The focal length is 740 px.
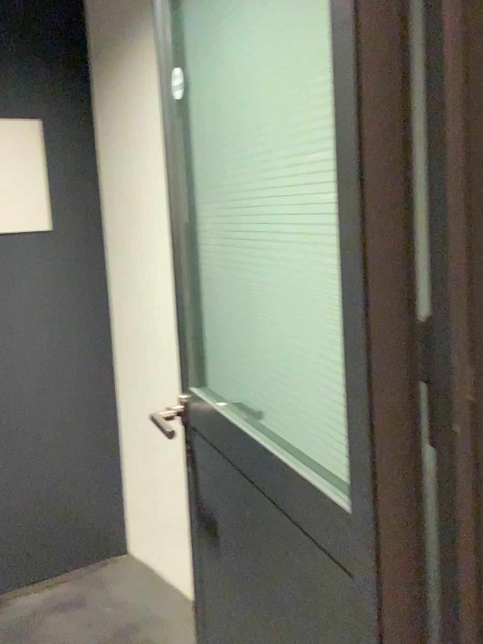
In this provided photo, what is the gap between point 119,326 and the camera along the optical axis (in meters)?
2.97

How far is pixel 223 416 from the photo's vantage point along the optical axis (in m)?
1.32

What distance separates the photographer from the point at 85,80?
293 centimetres

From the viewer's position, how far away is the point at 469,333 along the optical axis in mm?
733

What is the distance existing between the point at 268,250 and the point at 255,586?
57 cm

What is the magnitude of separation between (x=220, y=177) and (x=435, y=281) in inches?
22.2

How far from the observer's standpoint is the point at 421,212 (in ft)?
2.49

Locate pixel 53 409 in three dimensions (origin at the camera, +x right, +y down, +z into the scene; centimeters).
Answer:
(-75, 35, 301)

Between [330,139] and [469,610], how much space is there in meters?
0.53

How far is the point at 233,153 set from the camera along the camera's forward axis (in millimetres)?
1157

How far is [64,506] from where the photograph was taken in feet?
10.1

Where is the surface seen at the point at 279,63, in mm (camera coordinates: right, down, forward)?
(50, -343, 964)

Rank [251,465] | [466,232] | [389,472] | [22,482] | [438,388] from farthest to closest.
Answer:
[22,482] > [251,465] > [389,472] > [438,388] > [466,232]

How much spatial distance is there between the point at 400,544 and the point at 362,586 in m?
0.07

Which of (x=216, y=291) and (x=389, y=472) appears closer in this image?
(x=389, y=472)

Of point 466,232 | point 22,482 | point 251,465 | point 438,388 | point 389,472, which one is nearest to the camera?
point 466,232

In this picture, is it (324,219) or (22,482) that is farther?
(22,482)

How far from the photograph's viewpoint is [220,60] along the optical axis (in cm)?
118

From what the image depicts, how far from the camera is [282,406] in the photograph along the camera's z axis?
108cm

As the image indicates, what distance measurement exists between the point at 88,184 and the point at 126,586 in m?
1.58

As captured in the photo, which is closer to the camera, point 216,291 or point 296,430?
point 296,430

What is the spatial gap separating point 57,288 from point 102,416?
56 centimetres

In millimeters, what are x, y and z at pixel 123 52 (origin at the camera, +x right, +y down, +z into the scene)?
(-405, -920, 2502)
